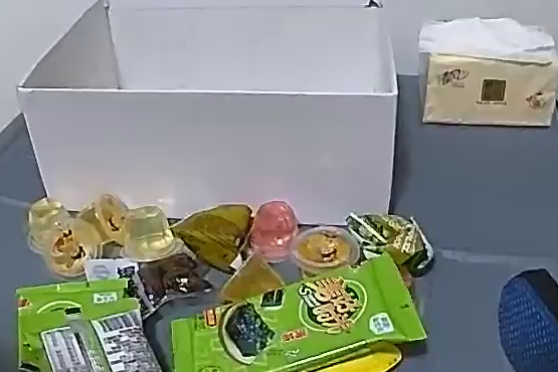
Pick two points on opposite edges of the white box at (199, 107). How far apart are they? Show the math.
Physical span ≈ 27.9 cm
Opposite edges: (21, 107), (395, 107)
Span in the image = 395 - 21 = 374 px
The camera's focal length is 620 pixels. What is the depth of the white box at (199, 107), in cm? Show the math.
Distance = focal length · physical span / span in the image = 620 · 27.9 / 374 = 46.3 cm
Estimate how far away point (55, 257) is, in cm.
43.1
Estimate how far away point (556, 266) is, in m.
0.408
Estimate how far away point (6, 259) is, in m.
0.461
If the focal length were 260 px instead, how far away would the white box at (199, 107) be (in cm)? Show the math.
Distance = focal length · physical span / span in the image = 260 · 27.9 / 374 = 19.4 cm
